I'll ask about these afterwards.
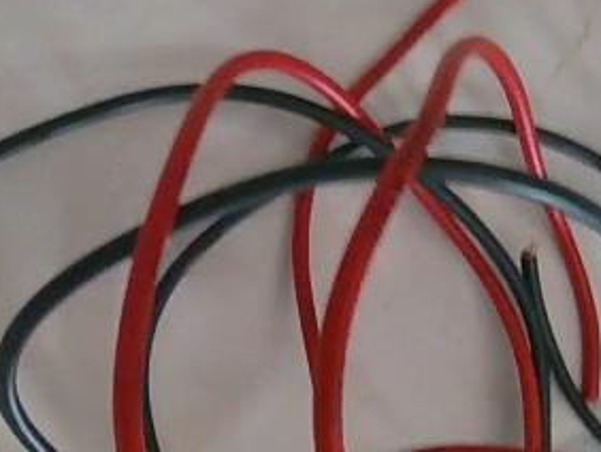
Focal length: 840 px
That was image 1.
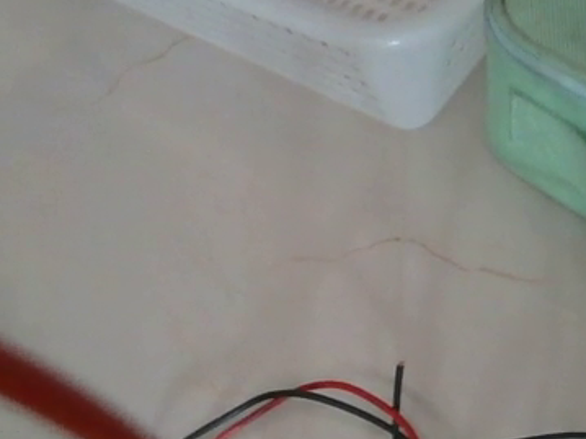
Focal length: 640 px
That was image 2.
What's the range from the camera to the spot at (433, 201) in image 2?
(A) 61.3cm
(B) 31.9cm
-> B
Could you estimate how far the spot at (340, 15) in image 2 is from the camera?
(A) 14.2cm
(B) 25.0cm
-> B
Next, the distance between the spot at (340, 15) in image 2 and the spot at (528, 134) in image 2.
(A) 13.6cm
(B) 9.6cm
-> B
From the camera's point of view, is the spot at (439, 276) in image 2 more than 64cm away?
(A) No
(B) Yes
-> A
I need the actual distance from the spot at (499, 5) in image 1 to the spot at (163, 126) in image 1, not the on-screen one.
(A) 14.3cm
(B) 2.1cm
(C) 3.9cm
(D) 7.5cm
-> D
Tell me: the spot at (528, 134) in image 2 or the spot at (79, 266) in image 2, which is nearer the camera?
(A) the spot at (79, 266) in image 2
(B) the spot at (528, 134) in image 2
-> B
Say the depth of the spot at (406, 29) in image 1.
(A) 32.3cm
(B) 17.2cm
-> B
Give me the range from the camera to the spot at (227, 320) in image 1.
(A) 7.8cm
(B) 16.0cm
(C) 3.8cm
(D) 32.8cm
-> B
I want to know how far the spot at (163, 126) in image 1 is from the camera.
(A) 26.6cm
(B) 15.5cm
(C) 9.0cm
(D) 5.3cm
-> B
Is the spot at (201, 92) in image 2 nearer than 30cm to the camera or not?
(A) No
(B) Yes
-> A
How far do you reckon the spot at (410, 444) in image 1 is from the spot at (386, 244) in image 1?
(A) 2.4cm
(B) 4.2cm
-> B
